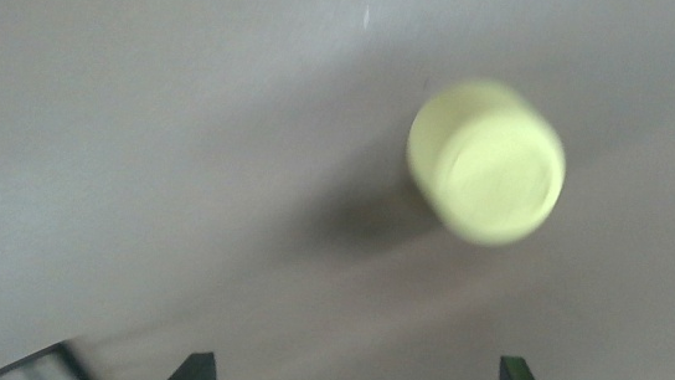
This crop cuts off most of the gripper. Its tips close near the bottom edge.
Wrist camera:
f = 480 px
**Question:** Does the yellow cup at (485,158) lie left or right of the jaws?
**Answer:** right

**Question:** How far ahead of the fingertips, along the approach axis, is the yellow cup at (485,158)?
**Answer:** Estimated 45 millimetres.

